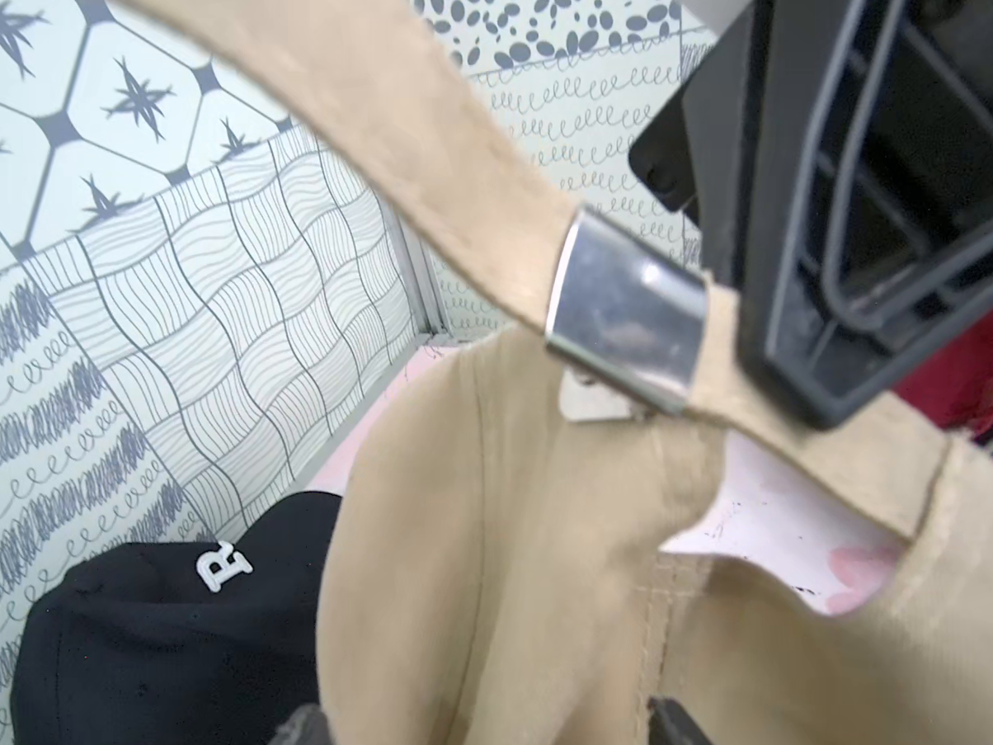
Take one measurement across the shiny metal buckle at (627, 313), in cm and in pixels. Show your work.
Real span ~ 1.7 cm
Edges: (592, 373), (663, 255)
Span in pixels = sqrt((663 - 592)**2 + (373 - 255)**2) = 138 px
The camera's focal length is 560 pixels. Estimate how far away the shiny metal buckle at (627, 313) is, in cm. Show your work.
Depth = focal length * real span / span in pixels = 560 * 1.7 / 138 = 6.9 cm
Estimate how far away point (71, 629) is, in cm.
31.4
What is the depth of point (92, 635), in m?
0.318
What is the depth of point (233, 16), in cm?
4.7
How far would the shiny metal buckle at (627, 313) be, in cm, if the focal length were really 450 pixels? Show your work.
Depth = focal length * real span / span in pixels = 450 * 1.7 / 138 = 5.5 cm
